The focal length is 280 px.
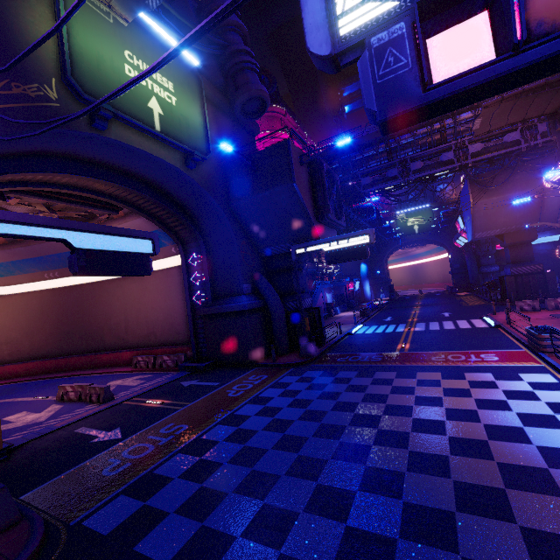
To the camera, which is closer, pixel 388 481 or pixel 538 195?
pixel 388 481

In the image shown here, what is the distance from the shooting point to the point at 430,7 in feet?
6.86

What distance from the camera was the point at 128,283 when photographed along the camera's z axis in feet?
80.1

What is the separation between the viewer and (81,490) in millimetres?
7410

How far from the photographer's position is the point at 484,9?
2.12 metres

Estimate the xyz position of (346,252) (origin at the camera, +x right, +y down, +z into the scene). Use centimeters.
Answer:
(401, -165, 1677)

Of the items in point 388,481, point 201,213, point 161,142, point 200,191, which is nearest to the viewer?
point 388,481

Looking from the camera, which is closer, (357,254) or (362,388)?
(362,388)

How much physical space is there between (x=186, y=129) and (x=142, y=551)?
1703cm

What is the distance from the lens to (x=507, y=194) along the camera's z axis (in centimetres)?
2769

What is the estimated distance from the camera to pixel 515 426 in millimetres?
7621

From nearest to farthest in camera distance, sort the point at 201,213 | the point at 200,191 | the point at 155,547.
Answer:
the point at 155,547
the point at 200,191
the point at 201,213

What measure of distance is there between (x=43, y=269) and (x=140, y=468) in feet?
82.8

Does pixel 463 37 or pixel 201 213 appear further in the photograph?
pixel 201 213

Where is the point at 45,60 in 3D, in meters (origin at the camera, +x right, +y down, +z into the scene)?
(-8.63, -8.05, 10.28)

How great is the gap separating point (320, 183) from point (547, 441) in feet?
52.7

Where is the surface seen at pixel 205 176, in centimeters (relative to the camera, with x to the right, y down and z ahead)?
(-461, -639, 1725)

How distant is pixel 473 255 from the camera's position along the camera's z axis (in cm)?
5422

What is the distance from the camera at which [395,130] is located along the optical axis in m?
2.55

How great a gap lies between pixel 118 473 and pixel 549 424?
1191 centimetres

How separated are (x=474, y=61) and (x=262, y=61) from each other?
95.0m

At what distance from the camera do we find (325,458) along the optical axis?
7.38 m

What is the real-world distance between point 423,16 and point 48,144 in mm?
14335
